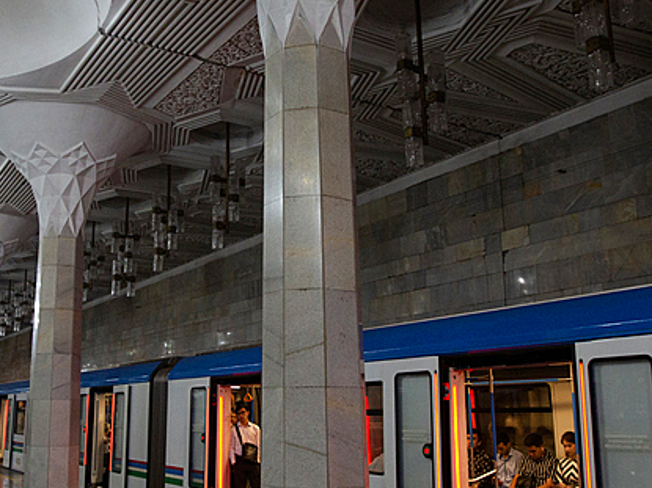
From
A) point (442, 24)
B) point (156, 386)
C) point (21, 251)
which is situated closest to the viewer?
point (442, 24)

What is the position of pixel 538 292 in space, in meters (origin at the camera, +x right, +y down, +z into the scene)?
(2.73, 0.64, 9.71)

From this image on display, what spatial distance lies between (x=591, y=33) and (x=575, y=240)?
413cm

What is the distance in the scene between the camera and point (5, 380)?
28066 mm

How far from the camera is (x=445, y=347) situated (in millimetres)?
7202

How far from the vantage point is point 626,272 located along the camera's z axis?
885cm

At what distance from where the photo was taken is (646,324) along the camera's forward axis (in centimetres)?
572

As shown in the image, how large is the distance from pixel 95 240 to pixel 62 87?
8.35m

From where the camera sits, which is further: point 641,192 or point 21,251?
point 21,251

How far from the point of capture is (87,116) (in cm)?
985

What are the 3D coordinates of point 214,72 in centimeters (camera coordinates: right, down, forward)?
(-136, -204, 867)

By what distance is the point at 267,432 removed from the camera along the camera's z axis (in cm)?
500

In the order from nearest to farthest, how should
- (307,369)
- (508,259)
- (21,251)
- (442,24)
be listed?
(307,369), (442,24), (508,259), (21,251)

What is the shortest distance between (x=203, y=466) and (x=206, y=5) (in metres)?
7.14

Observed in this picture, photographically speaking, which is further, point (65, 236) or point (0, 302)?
point (0, 302)

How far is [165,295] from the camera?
1917cm

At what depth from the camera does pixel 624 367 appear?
5863mm

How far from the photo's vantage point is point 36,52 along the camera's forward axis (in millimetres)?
8605

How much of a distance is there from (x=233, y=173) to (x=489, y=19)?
17.8 feet

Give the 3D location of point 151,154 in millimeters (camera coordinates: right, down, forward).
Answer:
(-2813, -1420, 11448)

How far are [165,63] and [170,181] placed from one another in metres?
4.65

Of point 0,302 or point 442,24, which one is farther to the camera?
point 0,302

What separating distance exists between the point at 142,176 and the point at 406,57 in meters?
7.03
